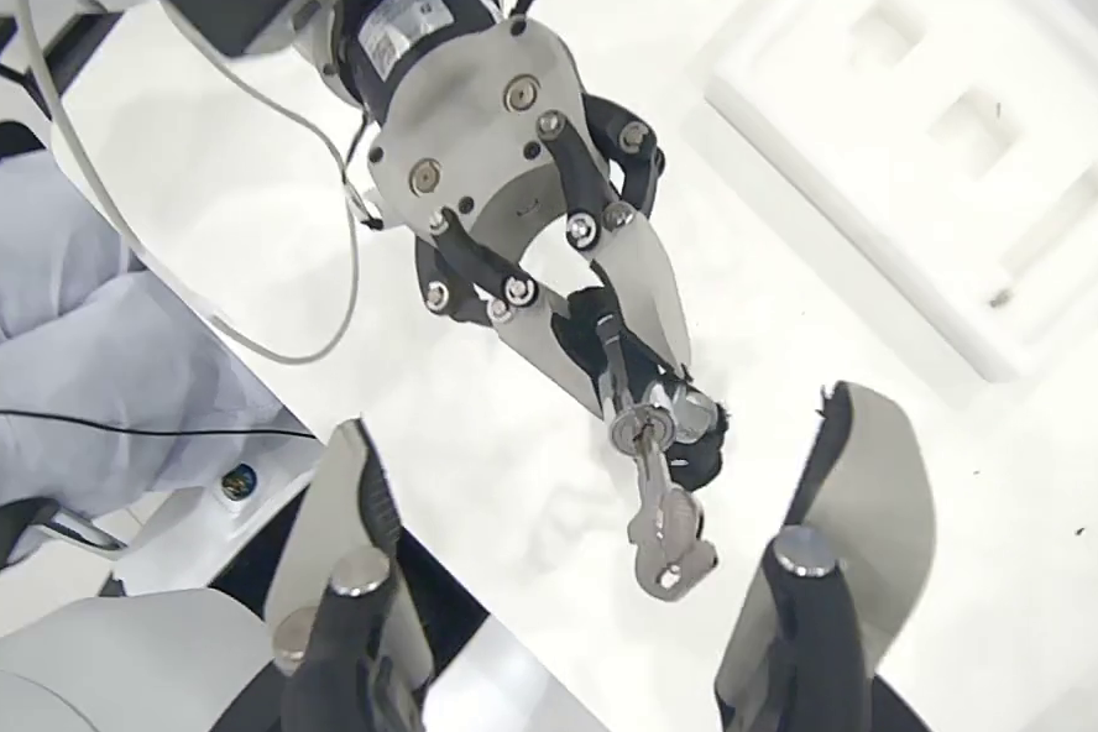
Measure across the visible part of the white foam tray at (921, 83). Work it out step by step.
Real size ≈ 21.9 cm
Edge pixels: (852, 242), (1079, 15)
Size in the image = sqrt((1079 - 852)^2 + (242 - 15)^2) = 321 px
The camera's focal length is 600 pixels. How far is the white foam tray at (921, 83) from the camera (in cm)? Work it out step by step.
Depth = focal length * real size / size in the image = 600 * 21.9 / 321 = 40.9 cm
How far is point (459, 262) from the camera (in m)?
0.181
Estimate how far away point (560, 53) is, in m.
0.174
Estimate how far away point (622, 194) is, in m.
0.181
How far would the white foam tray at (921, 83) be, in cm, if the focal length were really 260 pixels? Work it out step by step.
Depth = focal length * real size / size in the image = 260 * 21.9 / 321 = 17.7 cm
